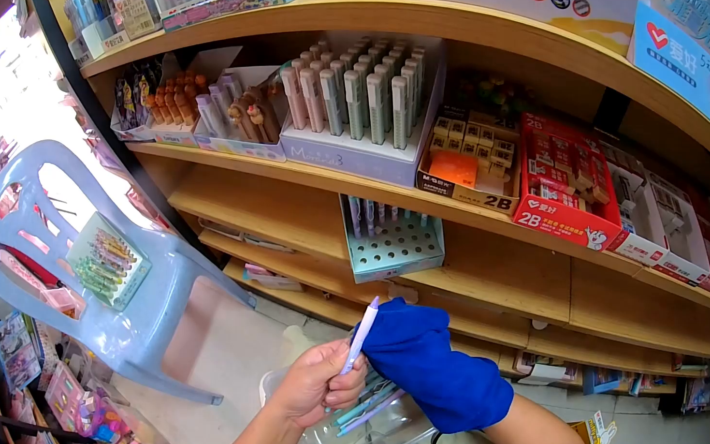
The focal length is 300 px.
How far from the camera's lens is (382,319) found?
27.0 centimetres

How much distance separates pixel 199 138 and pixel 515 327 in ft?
2.356

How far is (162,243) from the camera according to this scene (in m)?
0.643

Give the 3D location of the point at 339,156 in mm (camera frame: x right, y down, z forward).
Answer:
(-17, -71, 319)

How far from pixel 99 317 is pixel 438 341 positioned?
82.2cm

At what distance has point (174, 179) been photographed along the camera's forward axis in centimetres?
65.2

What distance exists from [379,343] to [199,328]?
980 mm

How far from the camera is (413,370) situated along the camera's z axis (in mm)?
250

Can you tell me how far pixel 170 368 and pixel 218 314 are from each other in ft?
1.106

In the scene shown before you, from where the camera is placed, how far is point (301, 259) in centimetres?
72.7

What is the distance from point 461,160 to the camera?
1.013 ft

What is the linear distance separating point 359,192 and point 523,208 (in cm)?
17.9

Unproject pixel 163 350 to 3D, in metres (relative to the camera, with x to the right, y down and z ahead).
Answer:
(-0.424, 0.285, 0.517)

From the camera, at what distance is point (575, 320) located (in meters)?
0.398

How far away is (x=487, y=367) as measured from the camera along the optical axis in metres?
0.261

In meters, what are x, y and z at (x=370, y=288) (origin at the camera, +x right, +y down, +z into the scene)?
(0.036, 0.152, 0.670)

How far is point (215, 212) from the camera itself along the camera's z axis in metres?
0.611

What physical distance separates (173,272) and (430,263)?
22.09 inches
